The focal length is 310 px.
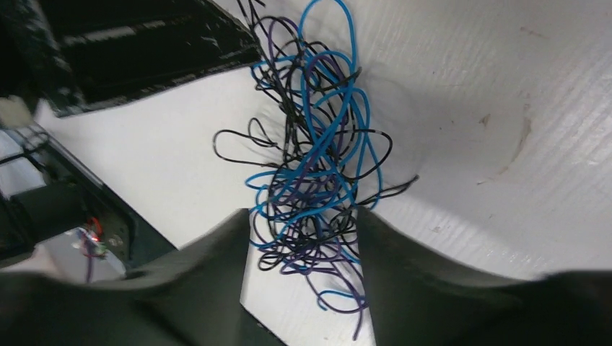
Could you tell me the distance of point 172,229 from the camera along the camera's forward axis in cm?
30.8

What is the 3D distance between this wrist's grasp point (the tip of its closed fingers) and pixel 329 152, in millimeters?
40

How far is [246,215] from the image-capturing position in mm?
133

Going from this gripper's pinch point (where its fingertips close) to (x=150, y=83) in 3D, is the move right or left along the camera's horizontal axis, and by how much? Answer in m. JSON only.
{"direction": "left", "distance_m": 0.058}

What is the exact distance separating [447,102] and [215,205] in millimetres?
192

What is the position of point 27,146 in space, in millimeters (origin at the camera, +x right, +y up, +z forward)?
(-402, 42, 444)

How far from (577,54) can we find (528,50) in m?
0.02

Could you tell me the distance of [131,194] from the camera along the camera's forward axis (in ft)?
1.08

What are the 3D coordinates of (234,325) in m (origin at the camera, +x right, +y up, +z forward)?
(-0.026, -0.055, 0.113)

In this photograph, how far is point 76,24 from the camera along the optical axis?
99mm

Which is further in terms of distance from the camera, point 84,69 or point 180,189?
point 180,189

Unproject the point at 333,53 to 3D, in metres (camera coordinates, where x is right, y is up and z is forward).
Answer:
(0.014, 0.064, 0.162)

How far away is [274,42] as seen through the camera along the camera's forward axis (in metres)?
0.18

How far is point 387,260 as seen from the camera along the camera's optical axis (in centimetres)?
9.2

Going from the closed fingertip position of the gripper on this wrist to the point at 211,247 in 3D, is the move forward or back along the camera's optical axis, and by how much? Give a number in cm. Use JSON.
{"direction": "back", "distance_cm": 5.6}

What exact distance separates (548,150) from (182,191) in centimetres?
26.1

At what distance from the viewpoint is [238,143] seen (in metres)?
0.22

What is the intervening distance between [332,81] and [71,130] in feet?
1.14

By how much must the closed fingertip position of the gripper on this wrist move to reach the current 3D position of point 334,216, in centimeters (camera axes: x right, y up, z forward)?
(1.9, -0.8, 4.5)

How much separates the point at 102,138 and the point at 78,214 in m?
0.13

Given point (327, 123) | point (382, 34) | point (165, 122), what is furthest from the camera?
point (165, 122)

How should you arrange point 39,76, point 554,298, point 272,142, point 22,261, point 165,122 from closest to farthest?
point 554,298 → point 39,76 → point 272,142 → point 165,122 → point 22,261

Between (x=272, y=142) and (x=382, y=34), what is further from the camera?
(x=272, y=142)

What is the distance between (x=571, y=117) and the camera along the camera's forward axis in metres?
0.12

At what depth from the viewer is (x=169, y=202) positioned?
295 mm

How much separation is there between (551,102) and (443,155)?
0.154 ft

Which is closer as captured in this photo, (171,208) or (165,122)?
(165,122)
